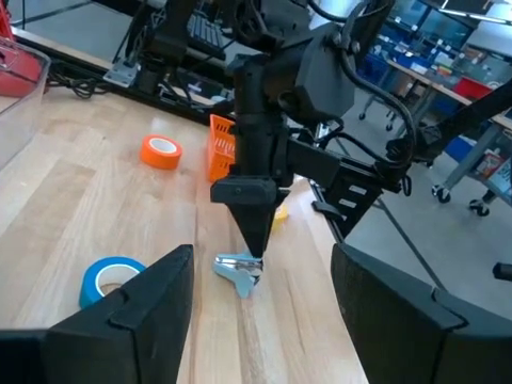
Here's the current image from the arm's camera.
From the wrist camera's view, on which side of the gripper, right or left, could another object sit without sharing the tape roll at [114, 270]'s side?
Answer:
Right.
If the robot turns its camera a little to the right, does the tape roll move toward the middle of the view?
Answer:
No.
